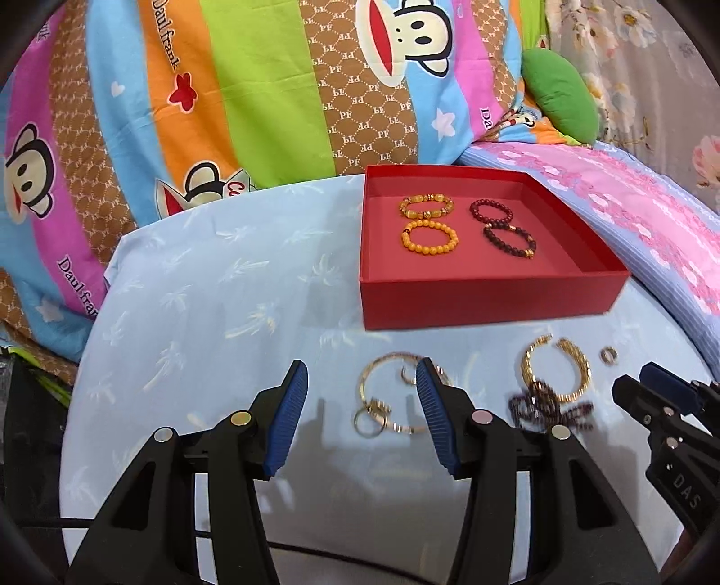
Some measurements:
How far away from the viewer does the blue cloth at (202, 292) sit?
25.8 cm

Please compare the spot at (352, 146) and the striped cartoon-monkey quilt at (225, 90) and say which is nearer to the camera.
the striped cartoon-monkey quilt at (225, 90)

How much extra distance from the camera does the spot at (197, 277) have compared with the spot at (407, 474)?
14.9 cm

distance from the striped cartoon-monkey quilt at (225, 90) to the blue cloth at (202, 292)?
28.2 cm

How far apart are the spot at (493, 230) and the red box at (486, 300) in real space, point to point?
16.0 cm

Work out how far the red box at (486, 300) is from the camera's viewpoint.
18.0 cm

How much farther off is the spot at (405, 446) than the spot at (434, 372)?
3.8 cm

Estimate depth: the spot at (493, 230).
29.9 cm

